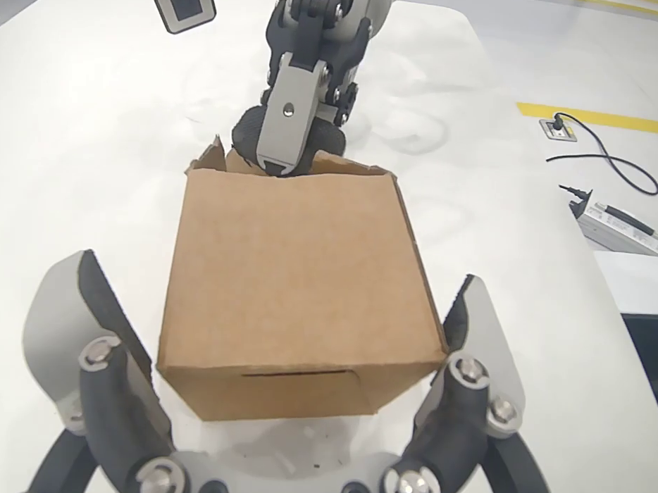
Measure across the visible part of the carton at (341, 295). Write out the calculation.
Real size ≈ 8.0 cm
Opposite edges: (170, 276), (435, 306)
Size in the image = √((435 - 170)² + (306 - 276)²) = 267 px
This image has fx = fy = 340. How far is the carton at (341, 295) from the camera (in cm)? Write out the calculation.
Depth = focal length × real size / size in the image = 340 × 8.0 / 267 = 10.2 cm
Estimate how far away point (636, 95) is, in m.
1.482
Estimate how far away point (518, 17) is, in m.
1.940
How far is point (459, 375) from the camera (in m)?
0.080
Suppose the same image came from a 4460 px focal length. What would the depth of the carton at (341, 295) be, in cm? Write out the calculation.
Depth = focal length × real size / size in the image = 4460 × 8.0 / 267 = 133.6 cm
